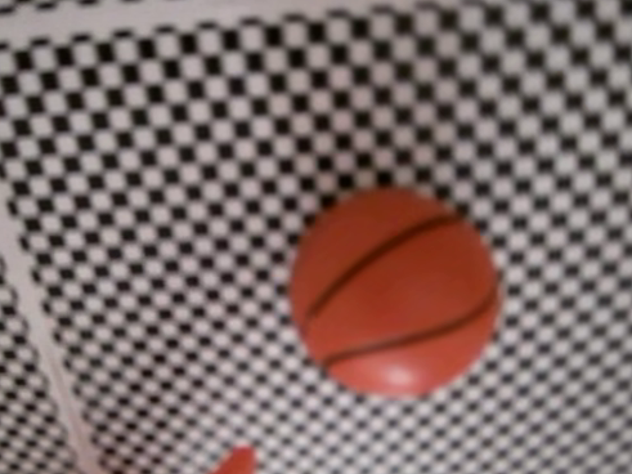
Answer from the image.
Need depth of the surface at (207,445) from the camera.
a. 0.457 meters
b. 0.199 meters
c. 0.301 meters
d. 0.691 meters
b
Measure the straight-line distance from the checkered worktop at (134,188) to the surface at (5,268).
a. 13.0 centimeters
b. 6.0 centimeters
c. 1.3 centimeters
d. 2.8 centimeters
b
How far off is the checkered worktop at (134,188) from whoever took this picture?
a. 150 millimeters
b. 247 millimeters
a
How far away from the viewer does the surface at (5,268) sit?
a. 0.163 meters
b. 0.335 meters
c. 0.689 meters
a
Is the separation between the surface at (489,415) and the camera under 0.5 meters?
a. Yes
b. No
a
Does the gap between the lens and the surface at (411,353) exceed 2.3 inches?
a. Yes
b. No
a
